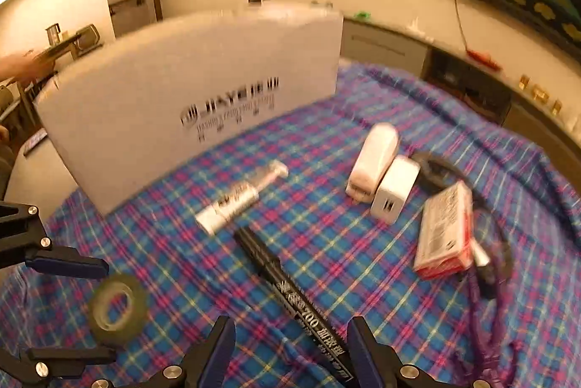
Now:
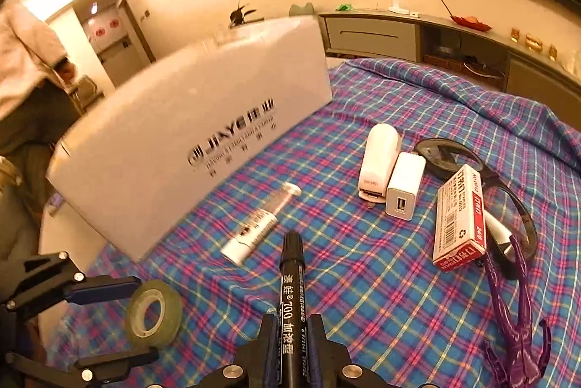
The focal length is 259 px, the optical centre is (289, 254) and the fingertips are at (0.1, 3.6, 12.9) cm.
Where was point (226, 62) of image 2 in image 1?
[243, 33]
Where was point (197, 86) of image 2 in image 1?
[208, 49]
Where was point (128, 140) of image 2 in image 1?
[127, 84]
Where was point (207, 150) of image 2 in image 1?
[202, 113]
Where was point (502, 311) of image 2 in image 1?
[476, 327]
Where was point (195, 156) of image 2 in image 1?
[188, 115]
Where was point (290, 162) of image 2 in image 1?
[282, 144]
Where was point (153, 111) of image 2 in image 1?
[156, 64]
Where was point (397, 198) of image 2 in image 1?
[385, 200]
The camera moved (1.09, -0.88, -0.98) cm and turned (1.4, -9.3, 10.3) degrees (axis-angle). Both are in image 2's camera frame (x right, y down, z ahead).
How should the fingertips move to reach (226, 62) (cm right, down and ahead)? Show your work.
In image 1: (243, 33)
Lens distortion: too large to triangulate
Estimated depth ≈ 16.9 cm
Right of the camera ≈ -5.3 cm
Down from the camera ≈ -16.1 cm
Offset = (right, down, depth) - fingertips = (-5.3, -16.1, 16.9) - (0.1, 3.6, 12.9) = (-5.4, -19.7, 4.0) cm
Would the fingertips close on that exact spot? no
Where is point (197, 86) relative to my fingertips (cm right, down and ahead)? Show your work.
In image 1: (208, 49)
Lens distortion: too large to triangulate
Estimated depth ≈ 16.5 cm
Right of the camera ≈ -7.4 cm
Down from the camera ≈ -13.4 cm
Offset = (right, down, depth) - fingertips = (-7.4, -13.4, 16.5) - (0.1, 3.6, 12.9) = (-7.5, -17.0, 3.6) cm
Would the fingertips close on that exact spot? no
